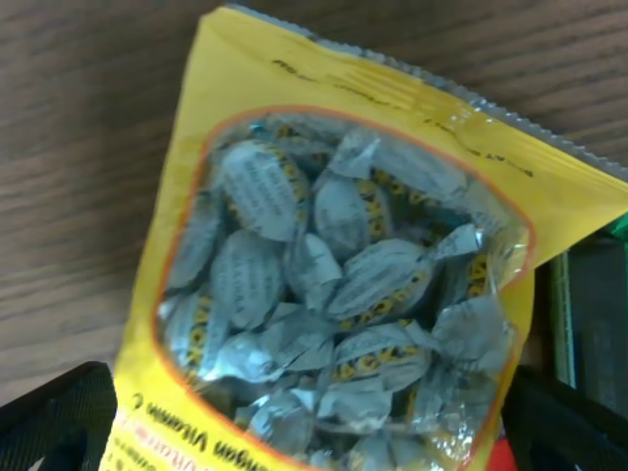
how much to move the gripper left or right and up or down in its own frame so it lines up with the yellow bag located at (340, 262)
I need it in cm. Move the gripper 0.9 centimeters to the right and 2.4 centimeters up.
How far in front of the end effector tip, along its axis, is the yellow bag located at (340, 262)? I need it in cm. The yellow bag located at (340, 262): 1.5 centimeters.
